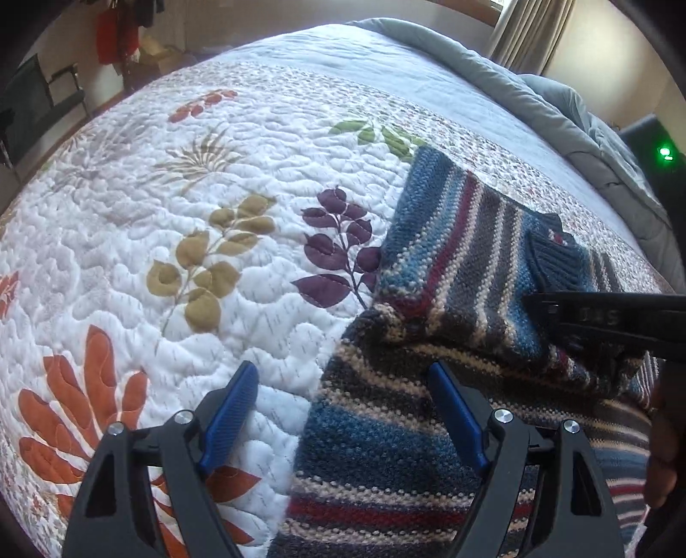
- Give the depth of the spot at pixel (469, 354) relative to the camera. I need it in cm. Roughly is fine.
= 13
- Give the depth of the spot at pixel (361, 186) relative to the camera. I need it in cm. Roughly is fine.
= 19
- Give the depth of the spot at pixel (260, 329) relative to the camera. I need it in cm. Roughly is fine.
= 12
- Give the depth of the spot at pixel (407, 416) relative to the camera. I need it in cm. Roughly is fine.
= 11
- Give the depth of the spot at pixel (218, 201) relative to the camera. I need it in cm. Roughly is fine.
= 16
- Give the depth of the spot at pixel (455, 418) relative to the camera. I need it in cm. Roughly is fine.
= 8
